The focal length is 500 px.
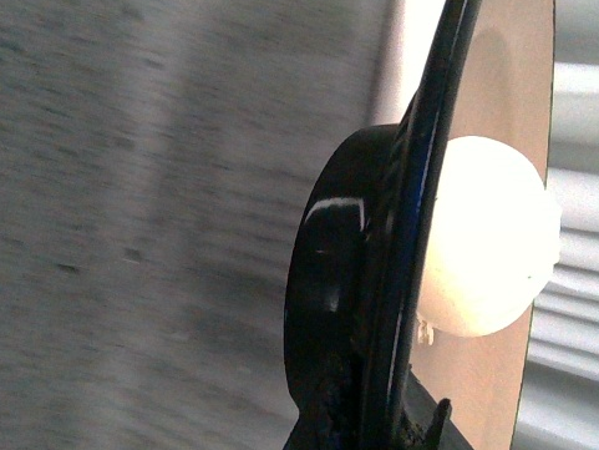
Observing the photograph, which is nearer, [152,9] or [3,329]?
[3,329]

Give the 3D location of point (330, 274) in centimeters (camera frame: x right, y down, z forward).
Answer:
(0.7, 1.2, 11.7)

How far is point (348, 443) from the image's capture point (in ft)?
0.236

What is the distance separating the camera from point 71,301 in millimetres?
153

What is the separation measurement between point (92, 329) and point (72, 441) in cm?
3.9

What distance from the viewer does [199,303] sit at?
0.211 metres

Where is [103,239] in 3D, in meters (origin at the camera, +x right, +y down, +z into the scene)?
(-0.063, 0.005, 0.161)

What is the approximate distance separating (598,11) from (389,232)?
22.14 inches

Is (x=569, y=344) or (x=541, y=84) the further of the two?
(x=569, y=344)

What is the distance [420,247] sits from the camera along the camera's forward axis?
0.226 ft

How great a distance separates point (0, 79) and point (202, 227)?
0.306 feet

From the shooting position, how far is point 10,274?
13.5 cm

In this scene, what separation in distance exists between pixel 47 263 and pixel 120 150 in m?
0.042

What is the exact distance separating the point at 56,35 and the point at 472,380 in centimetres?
20.0

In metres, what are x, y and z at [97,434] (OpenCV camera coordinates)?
(-0.071, 0.074, 0.172)

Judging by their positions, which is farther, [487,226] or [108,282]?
[108,282]

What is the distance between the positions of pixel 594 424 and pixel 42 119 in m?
0.571

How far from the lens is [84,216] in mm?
153

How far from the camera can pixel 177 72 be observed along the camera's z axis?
0.178 meters

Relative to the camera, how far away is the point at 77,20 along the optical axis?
14.1 centimetres

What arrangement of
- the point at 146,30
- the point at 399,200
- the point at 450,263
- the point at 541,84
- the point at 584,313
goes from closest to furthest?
the point at 399,200 → the point at 450,263 → the point at 146,30 → the point at 541,84 → the point at 584,313

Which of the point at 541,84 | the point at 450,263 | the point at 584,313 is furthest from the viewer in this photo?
the point at 584,313

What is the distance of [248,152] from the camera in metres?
0.223
